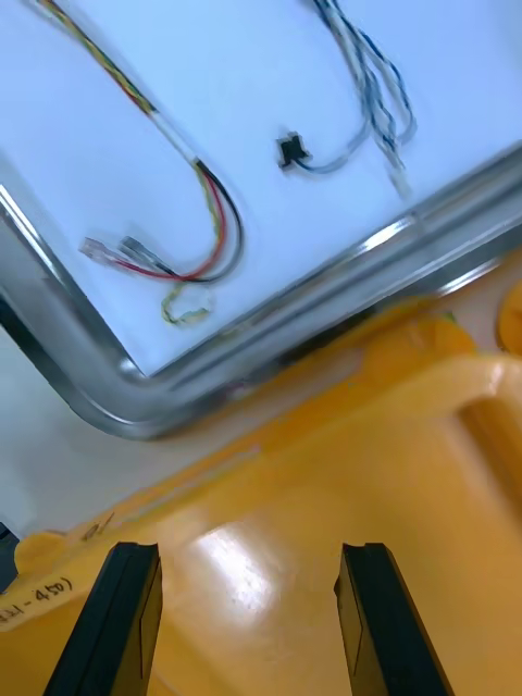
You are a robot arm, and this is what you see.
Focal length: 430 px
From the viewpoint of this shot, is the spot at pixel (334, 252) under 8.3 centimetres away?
nope
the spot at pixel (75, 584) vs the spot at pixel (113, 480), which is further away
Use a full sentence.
Between the spot at pixel (113, 480) and the spot at pixel (75, 584), the one that lies farther from the camera is the spot at pixel (113, 480).
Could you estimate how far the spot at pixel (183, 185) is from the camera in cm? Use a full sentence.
The camera is separated from the spot at pixel (183, 185) by 17.9 centimetres.
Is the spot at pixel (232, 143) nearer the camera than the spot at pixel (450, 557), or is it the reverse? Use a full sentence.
The spot at pixel (232, 143) and the spot at pixel (450, 557) differ in depth, and the closer of them is the spot at pixel (232, 143).
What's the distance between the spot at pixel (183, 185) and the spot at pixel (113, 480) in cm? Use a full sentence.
Taking depth into account, the spot at pixel (183, 185) and the spot at pixel (113, 480) are 16.5 centimetres apart.
